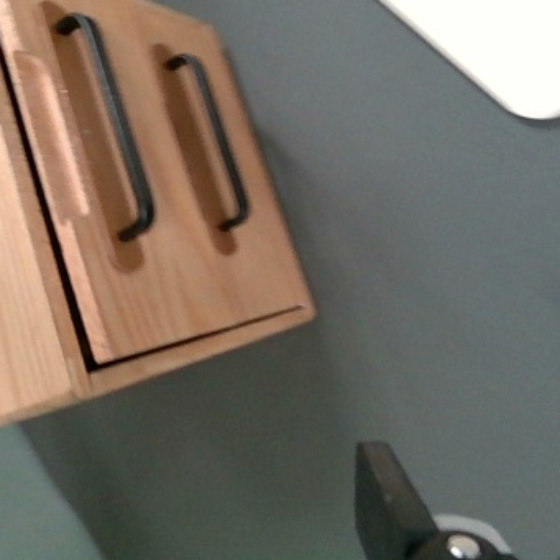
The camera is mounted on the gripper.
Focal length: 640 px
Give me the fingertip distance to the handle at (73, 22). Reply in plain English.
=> The separation between the fingertips and the handle at (73, 22) measures 36.7 centimetres.
